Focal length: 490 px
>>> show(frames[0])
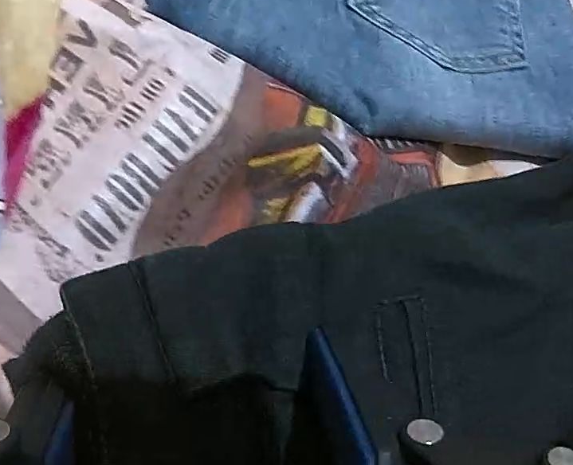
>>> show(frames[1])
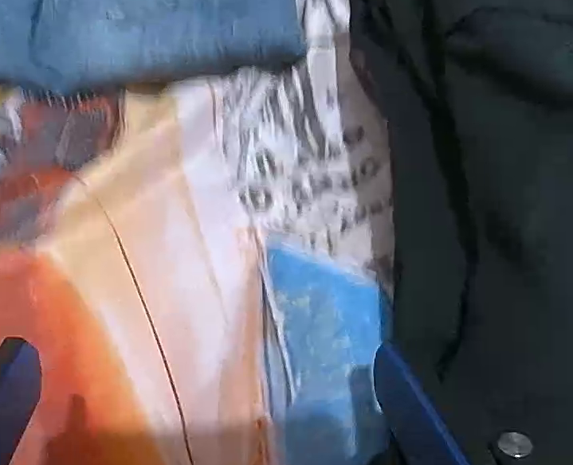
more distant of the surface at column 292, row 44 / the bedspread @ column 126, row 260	surface at column 292, row 44
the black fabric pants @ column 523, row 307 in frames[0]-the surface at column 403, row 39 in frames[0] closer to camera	black fabric pants @ column 523, row 307 in frames[0]
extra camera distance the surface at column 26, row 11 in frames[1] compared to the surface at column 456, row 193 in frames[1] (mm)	88
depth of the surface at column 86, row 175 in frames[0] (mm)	145
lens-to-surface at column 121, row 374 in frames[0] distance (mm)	93
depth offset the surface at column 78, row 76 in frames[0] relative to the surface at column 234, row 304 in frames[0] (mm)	47
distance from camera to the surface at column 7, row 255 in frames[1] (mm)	198
